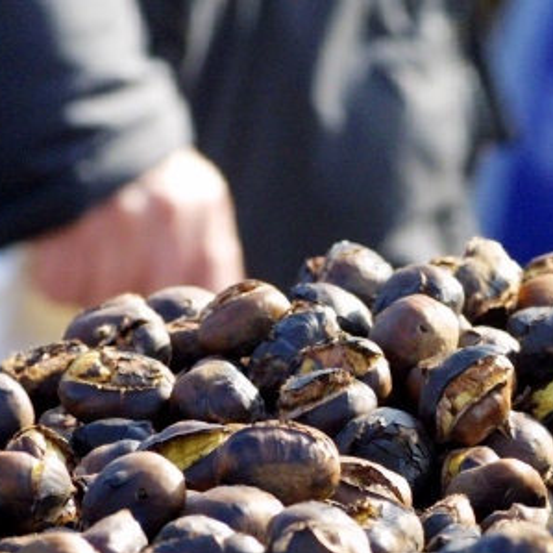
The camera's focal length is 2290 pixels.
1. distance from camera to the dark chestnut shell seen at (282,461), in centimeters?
58.0 cm
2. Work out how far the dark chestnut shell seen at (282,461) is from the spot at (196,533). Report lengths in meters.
0.038 m
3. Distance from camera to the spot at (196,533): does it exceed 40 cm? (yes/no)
yes
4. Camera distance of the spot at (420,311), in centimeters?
64.5 cm
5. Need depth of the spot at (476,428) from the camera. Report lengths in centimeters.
61.5 cm
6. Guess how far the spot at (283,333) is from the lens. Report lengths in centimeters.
65.0 cm
